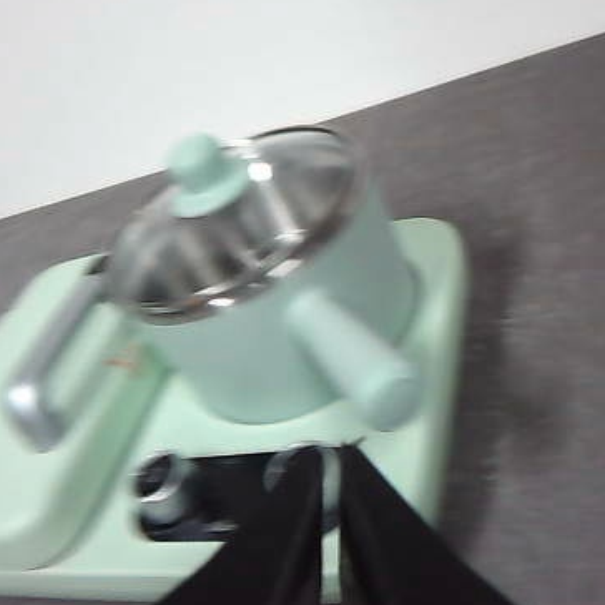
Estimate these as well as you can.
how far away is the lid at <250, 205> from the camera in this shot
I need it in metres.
0.413 m

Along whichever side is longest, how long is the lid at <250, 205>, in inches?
5.9 in

